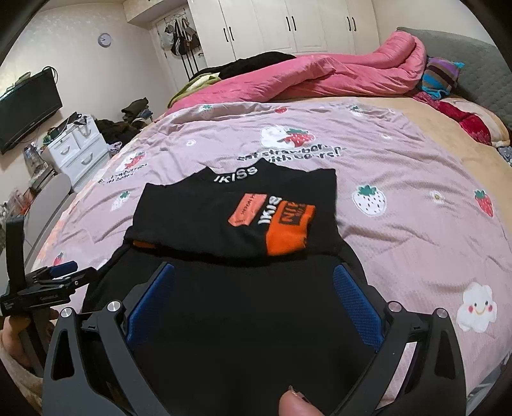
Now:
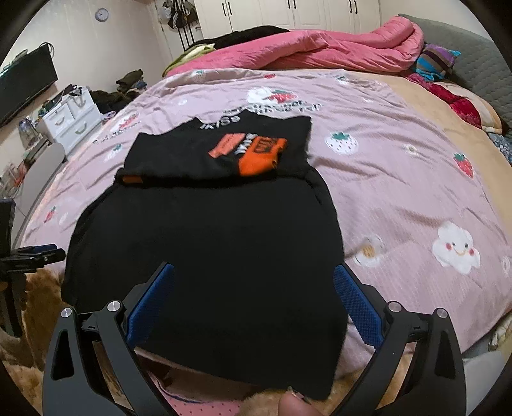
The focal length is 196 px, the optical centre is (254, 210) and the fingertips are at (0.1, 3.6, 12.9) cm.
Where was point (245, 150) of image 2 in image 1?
[269, 219]
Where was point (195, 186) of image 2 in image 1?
[217, 262]
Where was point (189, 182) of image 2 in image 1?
[210, 258]
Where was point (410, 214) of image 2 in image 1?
[440, 286]
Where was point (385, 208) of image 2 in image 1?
[418, 288]
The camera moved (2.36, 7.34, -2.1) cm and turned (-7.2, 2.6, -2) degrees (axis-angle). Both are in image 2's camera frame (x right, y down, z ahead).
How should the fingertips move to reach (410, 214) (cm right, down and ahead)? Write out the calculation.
In image 1: (440, 286)
Lens distortion: too large to triangulate
Depth by eye ≈ 17.8 cm
Right of the camera ≈ 18.4 cm
Down from the camera ≈ 0.5 cm
From the fingertips = (right, down, depth) − fingertips = (18.4, 0.5, 17.8) − (0.1, 3.6, 12.9) = (18.3, -3.1, 4.9) cm
Between the fingers? no
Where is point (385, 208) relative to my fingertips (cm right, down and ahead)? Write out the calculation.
In image 1: (418, 288)
Lens distortion: too large to triangulate
Depth by eye ≈ 18.4 cm
Right of the camera ≈ 14.5 cm
Down from the camera ≈ -0.2 cm
From the fingertips = (right, down, depth) − fingertips = (14.5, -0.2, 18.4) − (0.1, 3.6, 12.9) = (14.4, -3.8, 5.5) cm
Between the fingers? no
